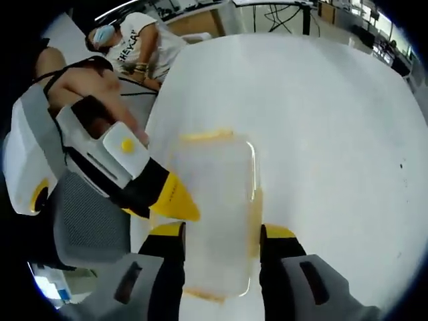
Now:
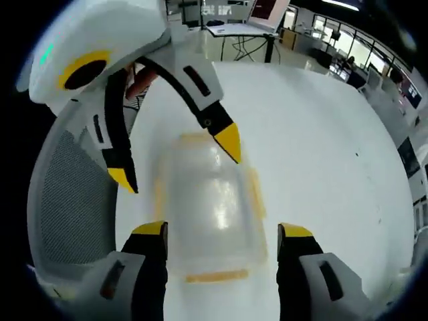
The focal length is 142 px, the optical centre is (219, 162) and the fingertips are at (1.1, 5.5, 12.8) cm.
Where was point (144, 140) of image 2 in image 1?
[161, 131]
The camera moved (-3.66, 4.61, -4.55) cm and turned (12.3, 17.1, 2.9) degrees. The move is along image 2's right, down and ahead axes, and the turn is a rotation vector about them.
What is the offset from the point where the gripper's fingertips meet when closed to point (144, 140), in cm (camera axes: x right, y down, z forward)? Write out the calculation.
Match in image 1: (161, 131)
Lens distortion: too large to triangulate
Depth ~ 27.9 cm
Right of the camera ~ -16.5 cm
Down from the camera ~ -4.9 cm
Offset = (right, down, depth) - fingertips = (-16.5, -4.9, 27.9) - (1.1, 5.5, 12.8) = (-17.6, -10.4, 15.1) cm
Between the fingers? no
